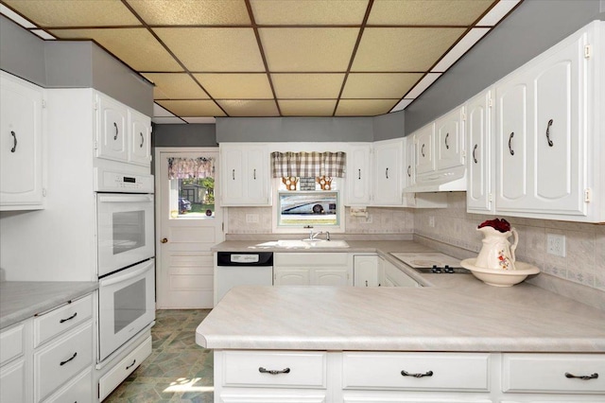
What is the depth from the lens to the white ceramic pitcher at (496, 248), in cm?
184.1
